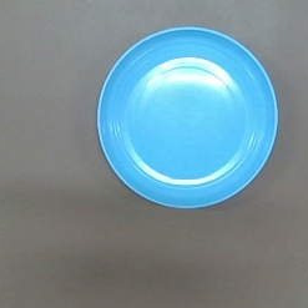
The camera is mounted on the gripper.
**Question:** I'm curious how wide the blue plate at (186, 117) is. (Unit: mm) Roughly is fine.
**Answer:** 200

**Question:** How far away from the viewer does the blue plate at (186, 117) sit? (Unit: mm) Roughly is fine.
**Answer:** 546

